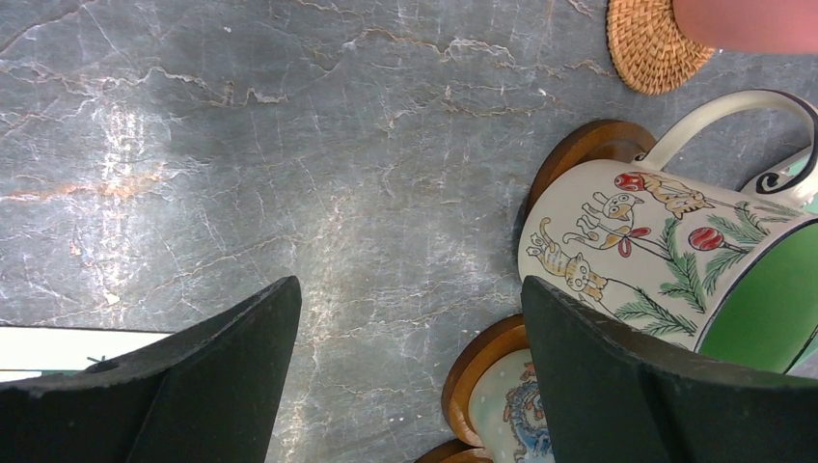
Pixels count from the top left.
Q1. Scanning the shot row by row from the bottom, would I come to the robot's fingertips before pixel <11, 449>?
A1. no

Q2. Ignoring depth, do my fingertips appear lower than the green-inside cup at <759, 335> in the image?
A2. no

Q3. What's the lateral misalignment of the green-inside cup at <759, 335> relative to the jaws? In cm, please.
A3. 17.6 cm right

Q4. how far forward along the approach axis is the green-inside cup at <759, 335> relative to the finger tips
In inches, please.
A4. ~0.5 in

